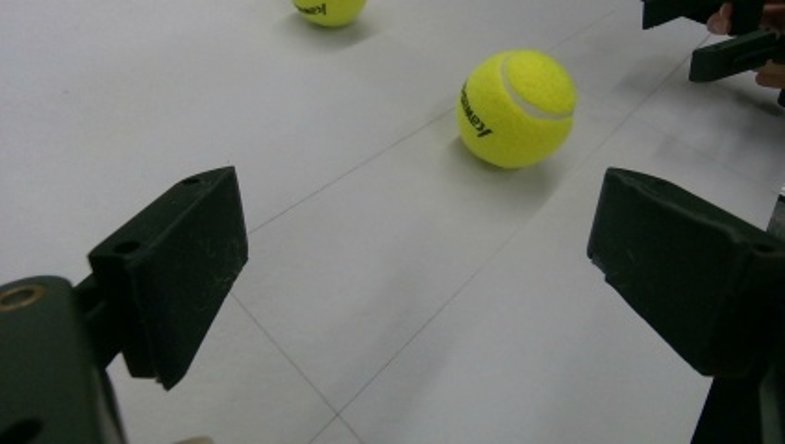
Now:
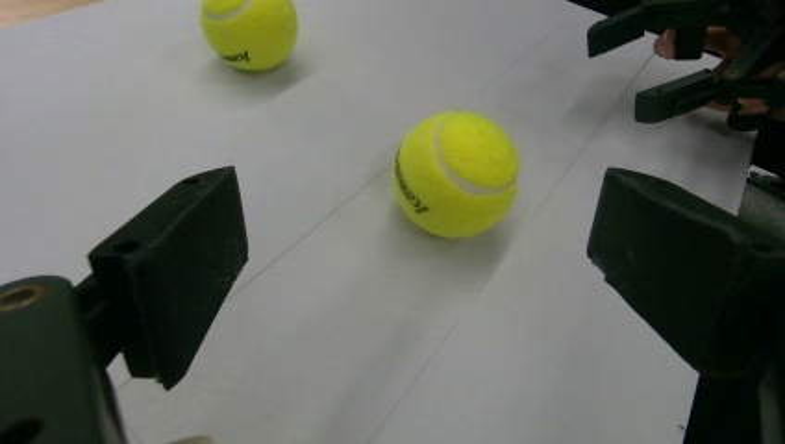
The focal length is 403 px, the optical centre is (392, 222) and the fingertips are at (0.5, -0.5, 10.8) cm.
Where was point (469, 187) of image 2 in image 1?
[531, 110]
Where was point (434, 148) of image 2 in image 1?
[501, 75]
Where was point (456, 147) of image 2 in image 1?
[522, 73]
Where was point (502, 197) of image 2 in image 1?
[560, 124]
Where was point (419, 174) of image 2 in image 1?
[485, 98]
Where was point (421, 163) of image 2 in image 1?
[487, 88]
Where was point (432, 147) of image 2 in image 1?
[499, 74]
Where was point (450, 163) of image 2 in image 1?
[516, 87]
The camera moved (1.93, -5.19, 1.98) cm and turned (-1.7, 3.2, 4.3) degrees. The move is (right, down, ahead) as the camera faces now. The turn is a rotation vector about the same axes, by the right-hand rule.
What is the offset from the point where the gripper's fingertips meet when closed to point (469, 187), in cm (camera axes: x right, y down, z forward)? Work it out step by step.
Same point in image 1: (531, 110)
Lens distortion: small
Corrected for the turn = (531, 110) rotated by (1.7, -3.2, -4.3) degrees = (498, 90)
Parallax in y = 90 - 187 = -97 px
Pixels from centre = 90 - 222 = -132 px
Depth = (focal length * move down - pixels from centre * move ahead) / parallax = (403 * (-5.19) - (-132) * 1.98) / (-97) = (-2091.57 - (-261.36)) / (-97) = -1830.21 / (-97) = 18.9 cm
Right of the camera = (x - centre x) * depth / focal length = (469 - 392) * 18.9 / 403 = 3.6 cm
Down from the camera = (y - centre y) * depth / focal length = (187 - 222) * 18.9 / 403 = -1.6 cm
From the fingertips = (right, down, depth) - fingertips = (3.6, -1.6, 18.9) - (0.5, -0.5, 10.8) = (3.1, -1.1, 8.1) cm
Would closing now pinch that exact spot? no
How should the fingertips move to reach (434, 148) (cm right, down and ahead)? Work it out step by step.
Same point in image 1: (501, 75)
Lens distortion: small
Corrected for the turn = (501, 75) rotated by (1.7, -3.2, -4.3) degrees = (467, 56)
Parallax in y = 56 - 148 = -92 px
Pixels from centre = 56 - 222 = -166 px
Depth = (focal length * move down - pixels from centre * move ahead) / parallax = (403 * (-5.19) - (-166) * 1.98) / (-92) = (-2091.57 - (-328.68)) / (-92) = -1762.89 / (-92) = 19.2 cm
Right of the camera = (x - centre x) * depth / focal length = (434 - 392) * 19.2 / 403 = 2.0 cm
Down from the camera = (y - centre y) * depth / focal length = (148 - 222) * 19.2 / 403 = -3.5 cm
From the fingertips = (right, down, depth) - fingertips = (2.0, -3.5, 19.2) - (0.5, -0.5, 10.8) = (1.5, -3.0, 8.4) cm
Would closing now pinch that exact spot? no
